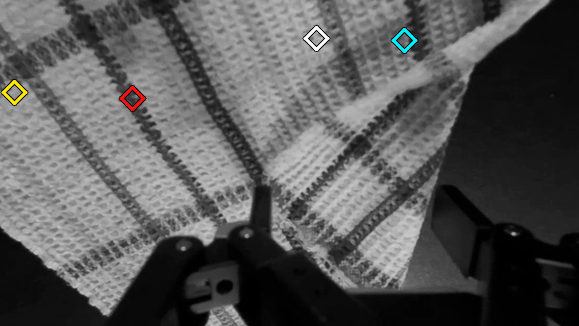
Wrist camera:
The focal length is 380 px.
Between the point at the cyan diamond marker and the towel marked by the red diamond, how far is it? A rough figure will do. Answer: 10 cm
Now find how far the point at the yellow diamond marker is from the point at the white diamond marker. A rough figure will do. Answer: 11 cm
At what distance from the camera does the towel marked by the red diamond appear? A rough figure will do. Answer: 14 cm
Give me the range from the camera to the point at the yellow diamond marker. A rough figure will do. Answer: 13 cm
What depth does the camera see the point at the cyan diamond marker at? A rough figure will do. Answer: 15 cm
